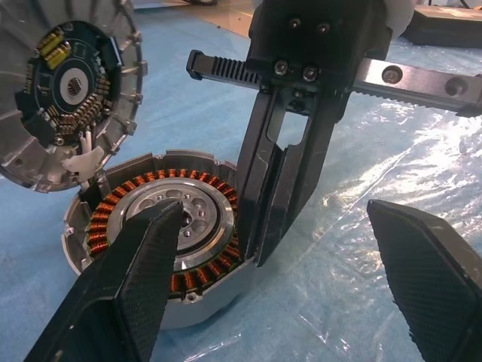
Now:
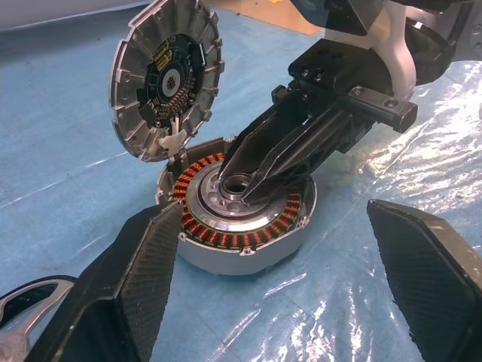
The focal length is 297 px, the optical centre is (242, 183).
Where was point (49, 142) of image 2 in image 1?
out of view
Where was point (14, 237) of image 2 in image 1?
out of view
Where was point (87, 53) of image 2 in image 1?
hidden
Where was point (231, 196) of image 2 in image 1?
hidden
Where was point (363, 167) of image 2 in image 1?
[329, 198]
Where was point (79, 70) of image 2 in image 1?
hidden
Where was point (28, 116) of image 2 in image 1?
out of view
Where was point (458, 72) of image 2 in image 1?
hidden
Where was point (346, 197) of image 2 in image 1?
[304, 234]
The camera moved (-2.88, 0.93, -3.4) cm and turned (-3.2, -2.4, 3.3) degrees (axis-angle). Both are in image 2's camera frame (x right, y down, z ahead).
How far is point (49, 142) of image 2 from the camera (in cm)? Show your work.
Same point in image 1: out of view, so can't triangulate
Estimated depth ≈ 25.6 cm
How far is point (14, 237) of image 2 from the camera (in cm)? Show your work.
Same point in image 1: out of view, so can't triangulate
Estimated depth ≈ 18.8 cm
